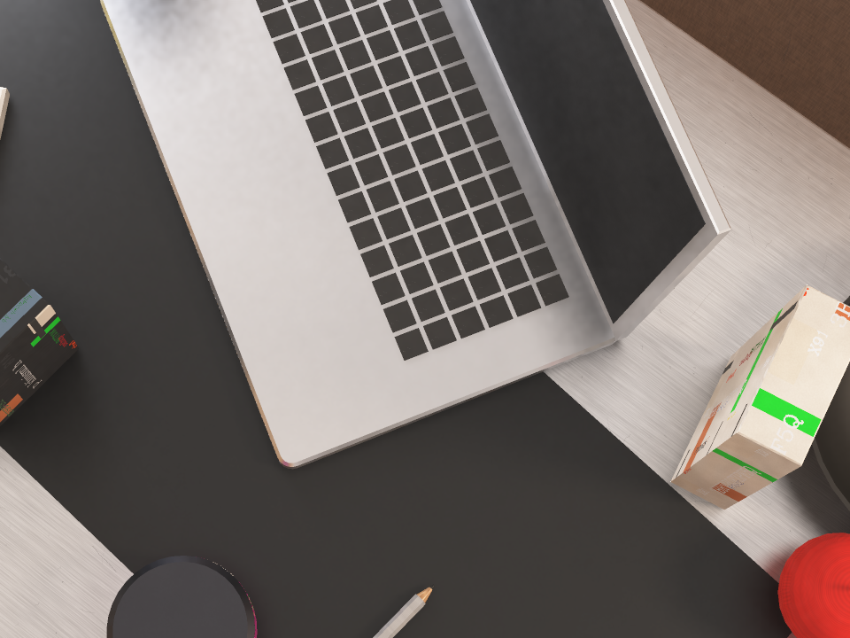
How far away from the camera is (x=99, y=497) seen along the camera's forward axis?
100.2 cm

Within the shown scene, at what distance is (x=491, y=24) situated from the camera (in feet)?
3.44

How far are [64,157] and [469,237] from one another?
26.2 centimetres

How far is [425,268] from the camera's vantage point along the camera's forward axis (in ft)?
3.39

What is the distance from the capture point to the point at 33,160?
1.05 metres

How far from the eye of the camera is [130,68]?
105.6 centimetres

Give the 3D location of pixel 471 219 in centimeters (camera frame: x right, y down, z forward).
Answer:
(2.9, -6.3, 104.4)

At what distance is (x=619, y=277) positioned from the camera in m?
0.99

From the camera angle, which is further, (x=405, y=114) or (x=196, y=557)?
(x=405, y=114)

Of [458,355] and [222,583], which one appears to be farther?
[458,355]

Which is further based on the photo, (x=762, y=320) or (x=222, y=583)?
(x=762, y=320)

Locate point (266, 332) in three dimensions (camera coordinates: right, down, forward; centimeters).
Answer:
(-9.8, 0.8, 102.0)

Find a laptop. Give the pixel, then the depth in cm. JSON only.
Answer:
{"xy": [415, 193], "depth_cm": 104.5}

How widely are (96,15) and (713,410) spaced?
468 mm

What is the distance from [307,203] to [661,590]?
324mm

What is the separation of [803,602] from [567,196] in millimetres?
280

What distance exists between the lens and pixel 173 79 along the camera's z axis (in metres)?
1.06

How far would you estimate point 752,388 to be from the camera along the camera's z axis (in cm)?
88.0
